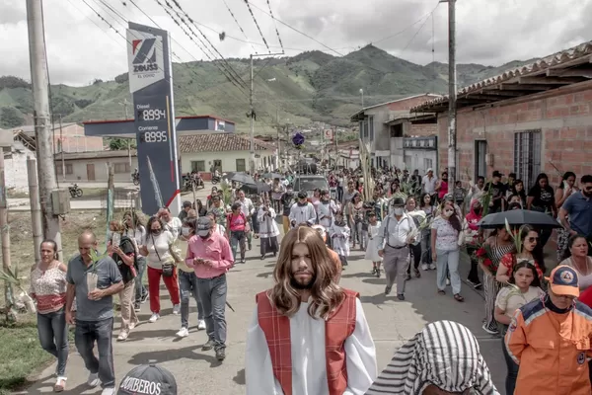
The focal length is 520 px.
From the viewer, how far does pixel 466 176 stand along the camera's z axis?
54.2 ft

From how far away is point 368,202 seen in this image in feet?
44.4

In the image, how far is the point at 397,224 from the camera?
327 inches

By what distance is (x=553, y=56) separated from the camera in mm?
8844

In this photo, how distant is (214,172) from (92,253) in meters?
41.9

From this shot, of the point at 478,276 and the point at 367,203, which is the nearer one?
the point at 478,276

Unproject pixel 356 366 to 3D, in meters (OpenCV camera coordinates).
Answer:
(0.31, 0.87, 2.70)

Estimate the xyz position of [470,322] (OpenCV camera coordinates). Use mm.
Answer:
(2350, 1684, 7062)

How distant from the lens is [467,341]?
200 centimetres

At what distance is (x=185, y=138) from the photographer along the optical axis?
5172 cm

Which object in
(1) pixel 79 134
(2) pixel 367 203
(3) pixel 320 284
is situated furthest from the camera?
(1) pixel 79 134

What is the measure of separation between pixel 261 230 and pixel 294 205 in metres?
2.23

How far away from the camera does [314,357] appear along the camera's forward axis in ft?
8.75

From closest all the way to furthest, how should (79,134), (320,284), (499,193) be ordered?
(320,284) → (499,193) → (79,134)

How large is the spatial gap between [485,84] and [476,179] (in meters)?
4.96

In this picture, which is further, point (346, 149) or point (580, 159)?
point (346, 149)

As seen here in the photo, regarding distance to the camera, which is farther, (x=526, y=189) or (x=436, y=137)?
(x=436, y=137)

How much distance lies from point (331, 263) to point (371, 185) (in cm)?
1218

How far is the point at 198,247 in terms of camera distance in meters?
6.14

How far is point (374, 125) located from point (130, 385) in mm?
34299

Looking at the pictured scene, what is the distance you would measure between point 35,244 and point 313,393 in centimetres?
603

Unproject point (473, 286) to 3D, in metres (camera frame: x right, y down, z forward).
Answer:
(3.03, 1.53, 8.95)

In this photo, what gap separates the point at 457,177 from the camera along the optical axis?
17328 mm
